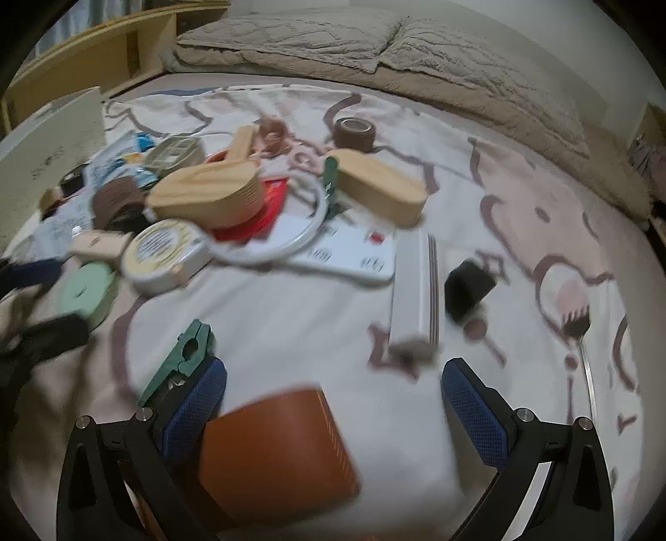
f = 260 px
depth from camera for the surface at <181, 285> about 12.1 cm
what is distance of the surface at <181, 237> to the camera about 12.5 cm
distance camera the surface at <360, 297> about 13.2 cm
